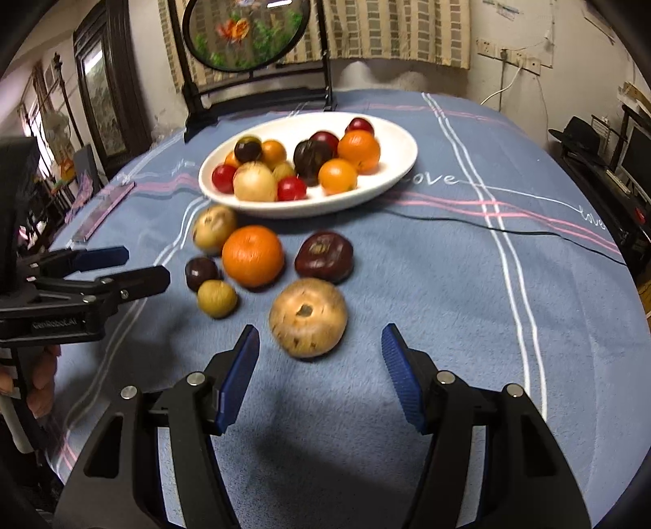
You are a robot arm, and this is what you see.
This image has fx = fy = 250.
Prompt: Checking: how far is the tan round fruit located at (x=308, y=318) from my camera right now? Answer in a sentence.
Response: From the viewpoint of this photo, the tan round fruit located at (x=308, y=318) is 0.128 metres away.

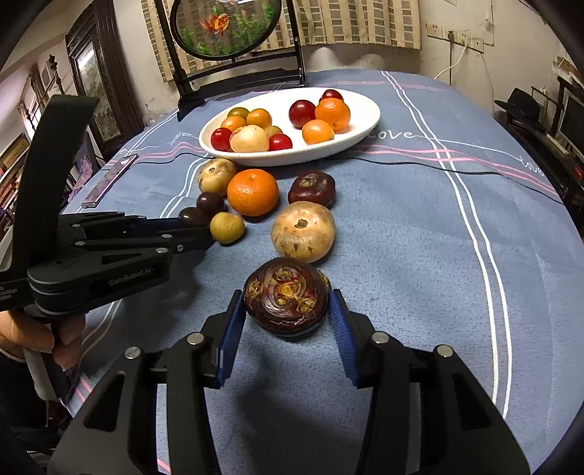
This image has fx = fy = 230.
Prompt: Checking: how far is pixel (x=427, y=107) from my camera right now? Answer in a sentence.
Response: From the viewpoint of this photo, pixel (x=427, y=107) is 0.290 metres away.

